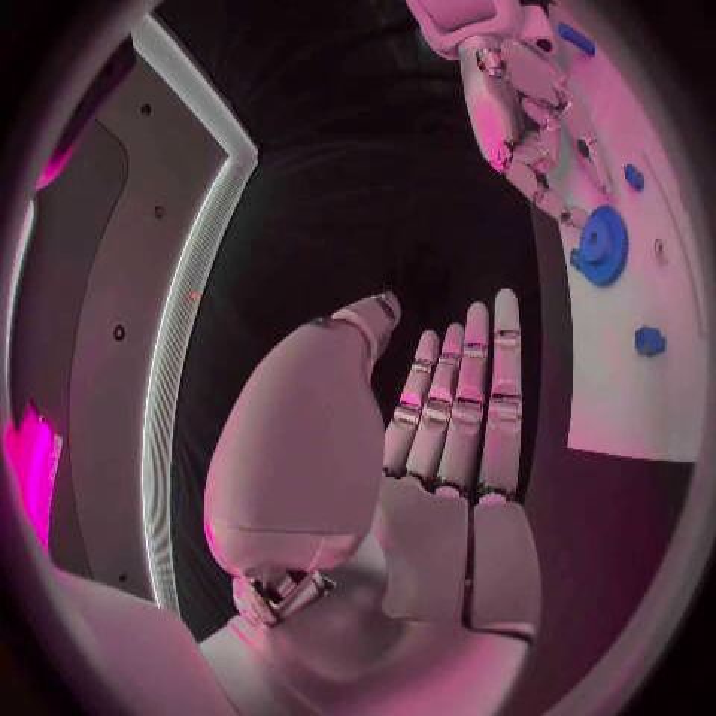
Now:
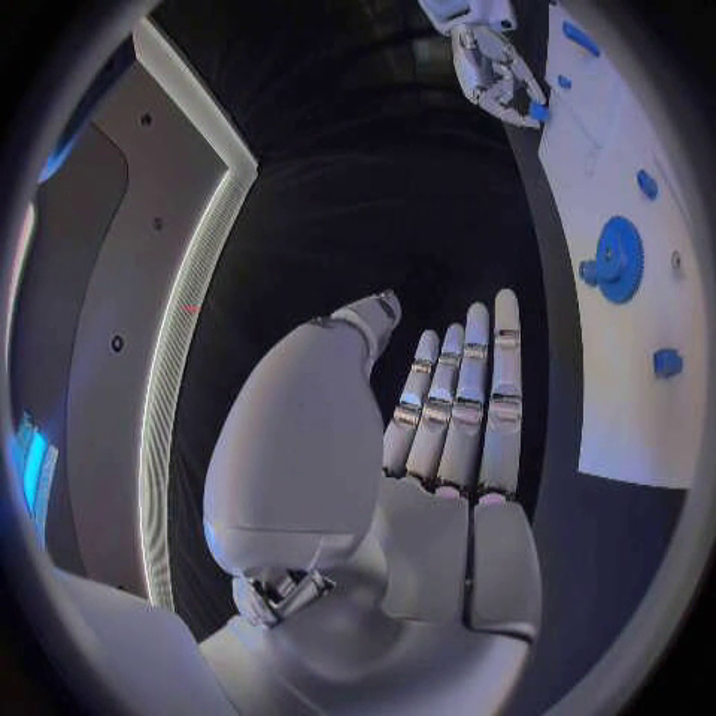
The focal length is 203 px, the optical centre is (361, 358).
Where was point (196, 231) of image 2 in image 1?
[196, 219]
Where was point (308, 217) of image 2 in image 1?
[308, 205]
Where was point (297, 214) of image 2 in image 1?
[298, 201]
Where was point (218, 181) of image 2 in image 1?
[218, 168]
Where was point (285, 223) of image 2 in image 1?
[286, 210]
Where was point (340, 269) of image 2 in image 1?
[341, 257]
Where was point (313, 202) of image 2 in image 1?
[314, 190]
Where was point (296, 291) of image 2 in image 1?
[296, 278]
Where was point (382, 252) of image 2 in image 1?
[382, 241]
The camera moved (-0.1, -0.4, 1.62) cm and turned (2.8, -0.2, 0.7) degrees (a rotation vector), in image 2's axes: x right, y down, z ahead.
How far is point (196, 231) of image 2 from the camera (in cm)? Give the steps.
Same point in image 1: (196, 219)
Lens distortion: too large to triangulate
Estimated depth ≈ 91.5 cm
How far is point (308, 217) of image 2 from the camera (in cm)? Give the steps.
Same point in image 1: (308, 205)
Lens distortion: too large to triangulate
Estimated depth ≈ 76.8 cm
